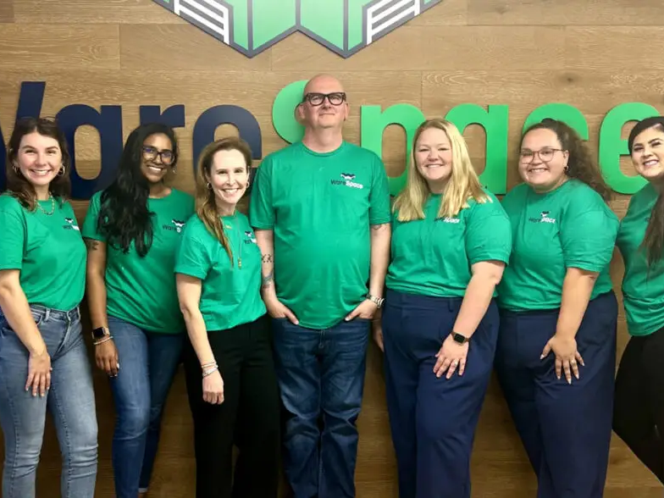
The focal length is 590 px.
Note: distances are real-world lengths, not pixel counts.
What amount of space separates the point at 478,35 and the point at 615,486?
217cm

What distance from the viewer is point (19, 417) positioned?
77.7 inches

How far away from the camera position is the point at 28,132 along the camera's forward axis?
1.99 meters

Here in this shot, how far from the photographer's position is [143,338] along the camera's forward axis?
2235mm

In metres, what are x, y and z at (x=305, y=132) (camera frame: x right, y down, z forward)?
(-0.11, -0.49, 2.46)

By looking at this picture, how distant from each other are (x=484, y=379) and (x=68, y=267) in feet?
5.04

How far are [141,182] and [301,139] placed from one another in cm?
68

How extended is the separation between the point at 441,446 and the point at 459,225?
797 mm

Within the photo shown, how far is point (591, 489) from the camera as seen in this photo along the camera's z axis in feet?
7.24

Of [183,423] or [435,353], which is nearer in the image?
[435,353]

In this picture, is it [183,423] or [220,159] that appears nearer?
[220,159]

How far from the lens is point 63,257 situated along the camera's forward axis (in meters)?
2.00

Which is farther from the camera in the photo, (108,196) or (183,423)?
(183,423)

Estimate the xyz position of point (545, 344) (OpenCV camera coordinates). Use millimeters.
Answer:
(796, 356, 2188)

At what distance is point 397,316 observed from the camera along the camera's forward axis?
7.19 feet

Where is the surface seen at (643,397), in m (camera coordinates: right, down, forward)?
(1.20, 0.57, 2.25)

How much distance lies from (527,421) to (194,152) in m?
1.76

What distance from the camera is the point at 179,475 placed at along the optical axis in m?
2.66

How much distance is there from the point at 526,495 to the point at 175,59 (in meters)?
2.52

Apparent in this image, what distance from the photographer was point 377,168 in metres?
2.33

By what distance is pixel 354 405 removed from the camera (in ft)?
7.71
